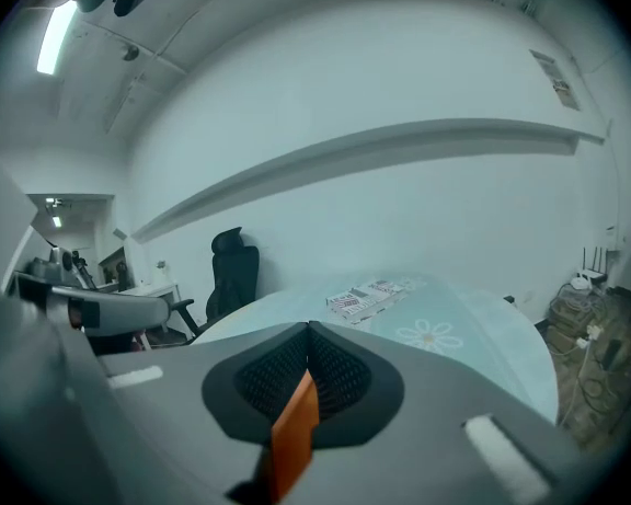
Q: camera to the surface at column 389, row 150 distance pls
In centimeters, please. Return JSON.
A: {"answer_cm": 79.7}
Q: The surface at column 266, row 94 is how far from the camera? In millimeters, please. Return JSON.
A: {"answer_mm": 778}
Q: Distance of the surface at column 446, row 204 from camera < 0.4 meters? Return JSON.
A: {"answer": false}
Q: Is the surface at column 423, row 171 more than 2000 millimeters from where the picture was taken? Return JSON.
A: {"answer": false}
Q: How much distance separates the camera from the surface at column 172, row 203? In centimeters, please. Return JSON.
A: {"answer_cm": 115.1}
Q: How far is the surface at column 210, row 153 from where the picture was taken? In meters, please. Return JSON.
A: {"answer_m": 0.958}
